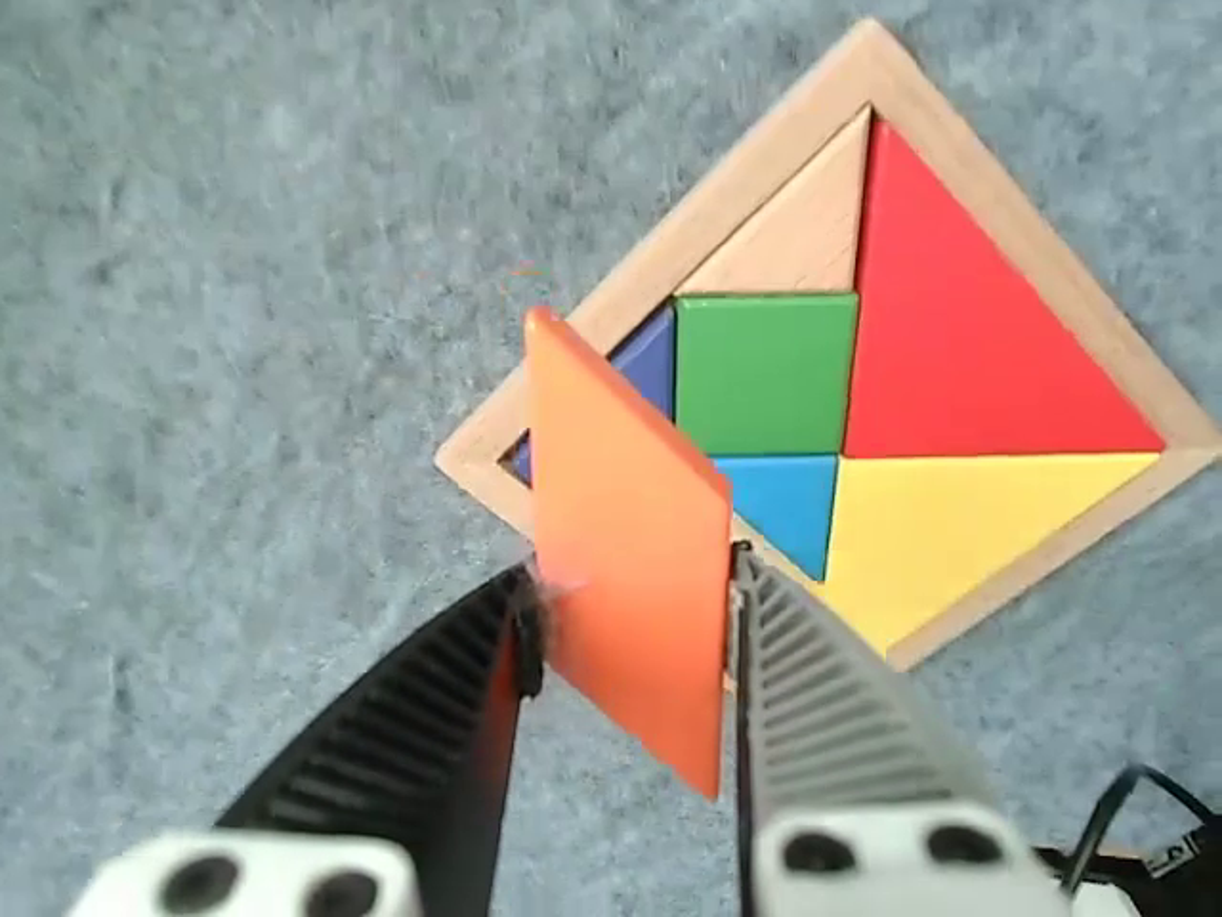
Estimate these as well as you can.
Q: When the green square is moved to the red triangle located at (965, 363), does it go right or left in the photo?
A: Right
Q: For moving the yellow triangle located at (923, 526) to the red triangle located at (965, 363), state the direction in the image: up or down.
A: Up
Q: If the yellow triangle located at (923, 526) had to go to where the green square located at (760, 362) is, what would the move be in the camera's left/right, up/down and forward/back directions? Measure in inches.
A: Left 1.5 in, up 1.4 in, back 0.7 in
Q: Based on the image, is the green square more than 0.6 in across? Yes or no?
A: Yes
